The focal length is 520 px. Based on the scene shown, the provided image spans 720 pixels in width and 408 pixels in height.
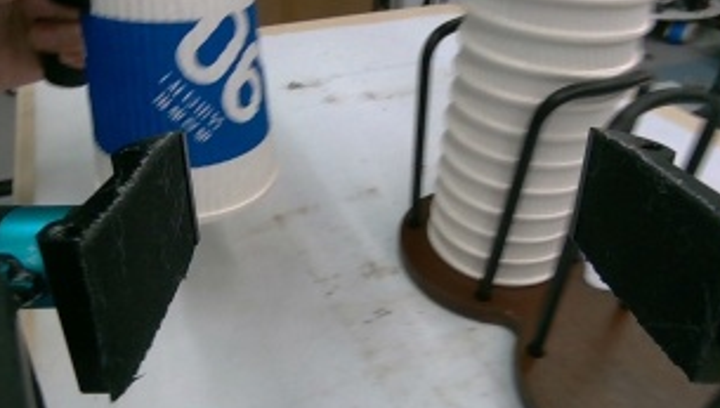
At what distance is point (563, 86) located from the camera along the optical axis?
0.207 meters

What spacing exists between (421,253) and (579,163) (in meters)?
0.099

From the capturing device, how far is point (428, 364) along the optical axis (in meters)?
0.247

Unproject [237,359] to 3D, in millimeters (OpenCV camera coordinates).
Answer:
(-58, 74, 244)

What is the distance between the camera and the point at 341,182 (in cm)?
36.2

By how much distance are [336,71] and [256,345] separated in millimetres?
334

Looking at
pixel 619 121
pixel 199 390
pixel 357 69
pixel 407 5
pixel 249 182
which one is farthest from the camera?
pixel 407 5

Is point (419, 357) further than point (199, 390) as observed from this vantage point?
Yes

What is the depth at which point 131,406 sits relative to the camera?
222mm

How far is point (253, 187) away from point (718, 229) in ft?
0.528

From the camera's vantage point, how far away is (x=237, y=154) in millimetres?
193

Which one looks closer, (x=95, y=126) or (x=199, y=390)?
(x=95, y=126)

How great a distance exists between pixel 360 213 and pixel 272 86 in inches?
8.08

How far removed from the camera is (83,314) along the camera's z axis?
7.0 centimetres

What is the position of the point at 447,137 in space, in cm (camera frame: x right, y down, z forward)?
(4.4, -3.4, 26.0)

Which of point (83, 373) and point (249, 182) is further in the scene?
point (249, 182)

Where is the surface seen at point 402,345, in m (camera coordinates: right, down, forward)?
(0.021, 0.070, 0.256)

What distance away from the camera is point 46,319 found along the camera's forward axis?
256 mm

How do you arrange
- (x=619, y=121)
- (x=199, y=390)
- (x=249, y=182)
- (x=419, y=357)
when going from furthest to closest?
1. (x=419, y=357)
2. (x=199, y=390)
3. (x=249, y=182)
4. (x=619, y=121)

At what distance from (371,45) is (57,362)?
0.454 meters

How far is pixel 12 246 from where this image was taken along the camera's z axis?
0.077 m

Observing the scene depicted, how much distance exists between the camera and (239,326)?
0.259 meters
